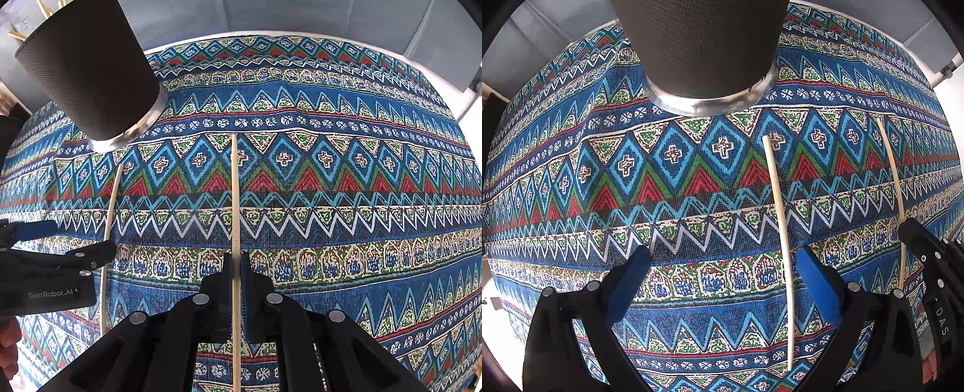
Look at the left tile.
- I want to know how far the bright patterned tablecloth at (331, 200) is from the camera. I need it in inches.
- Approximately 5.9 in.
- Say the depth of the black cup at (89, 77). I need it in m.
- That's 0.114 m.
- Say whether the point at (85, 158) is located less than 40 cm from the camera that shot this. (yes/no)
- yes
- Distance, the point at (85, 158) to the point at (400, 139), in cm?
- About 37.2 cm.
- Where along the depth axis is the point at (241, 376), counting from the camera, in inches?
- I'd estimate 4.1 in.
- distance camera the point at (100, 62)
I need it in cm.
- About 11.2 cm.
